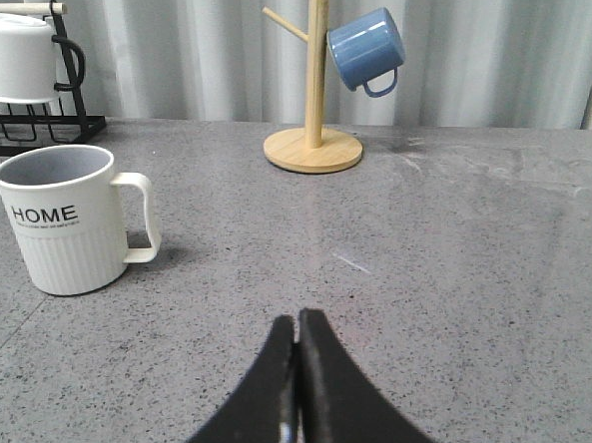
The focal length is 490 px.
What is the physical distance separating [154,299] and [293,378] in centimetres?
31.0

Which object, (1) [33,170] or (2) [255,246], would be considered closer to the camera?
(1) [33,170]

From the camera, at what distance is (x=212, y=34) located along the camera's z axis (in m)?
0.705

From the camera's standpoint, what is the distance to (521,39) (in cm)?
69.8

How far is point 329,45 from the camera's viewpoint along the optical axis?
0.529 m

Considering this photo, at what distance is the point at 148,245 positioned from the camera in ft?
1.446

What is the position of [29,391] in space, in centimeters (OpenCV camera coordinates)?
(-16.2, 10.3, 30.1)

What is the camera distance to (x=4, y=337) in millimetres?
342

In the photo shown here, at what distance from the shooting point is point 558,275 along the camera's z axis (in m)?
0.400

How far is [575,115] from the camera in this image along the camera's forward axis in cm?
71.3

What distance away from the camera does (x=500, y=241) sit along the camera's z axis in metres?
0.447

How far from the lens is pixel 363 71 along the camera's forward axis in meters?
0.531

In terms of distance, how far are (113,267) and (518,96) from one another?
635mm

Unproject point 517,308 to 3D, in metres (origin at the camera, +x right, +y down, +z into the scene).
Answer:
(0.163, 0.064, 0.366)

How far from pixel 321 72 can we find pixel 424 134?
8.20 inches

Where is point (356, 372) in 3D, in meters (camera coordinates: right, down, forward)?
(0.011, 0.026, 0.085)

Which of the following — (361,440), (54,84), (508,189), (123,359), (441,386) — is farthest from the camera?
(54,84)

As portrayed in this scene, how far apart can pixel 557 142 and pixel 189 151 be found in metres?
0.493

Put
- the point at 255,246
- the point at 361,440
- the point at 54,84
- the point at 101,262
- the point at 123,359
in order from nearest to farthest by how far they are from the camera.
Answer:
the point at 361,440 → the point at 123,359 → the point at 101,262 → the point at 255,246 → the point at 54,84

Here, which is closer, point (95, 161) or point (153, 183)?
point (95, 161)

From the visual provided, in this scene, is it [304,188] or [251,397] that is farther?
[304,188]

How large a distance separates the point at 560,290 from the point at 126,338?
32.4 cm

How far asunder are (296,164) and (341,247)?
0.170 metres
